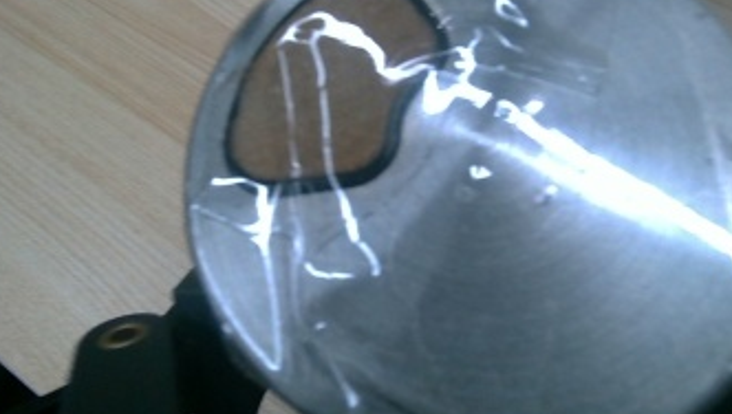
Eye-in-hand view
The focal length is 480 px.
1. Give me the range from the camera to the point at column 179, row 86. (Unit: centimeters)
16.9 cm.
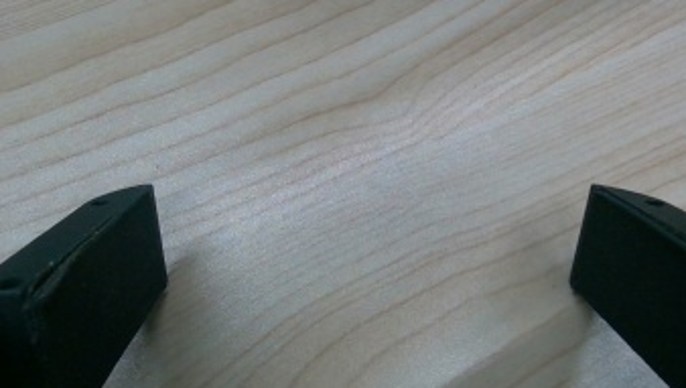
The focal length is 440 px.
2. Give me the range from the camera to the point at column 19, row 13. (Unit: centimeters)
12.1 cm.
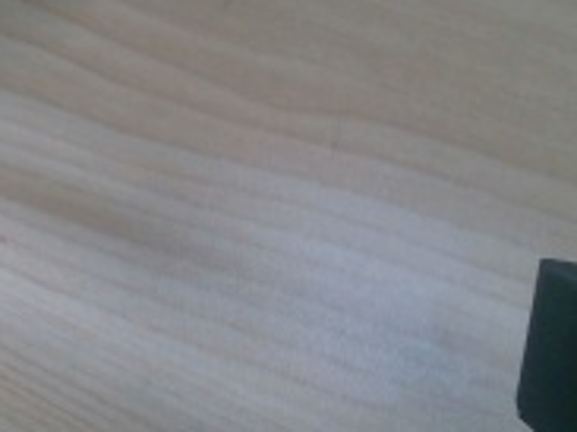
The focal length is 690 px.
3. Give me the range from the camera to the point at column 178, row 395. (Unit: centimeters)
14.0 cm.
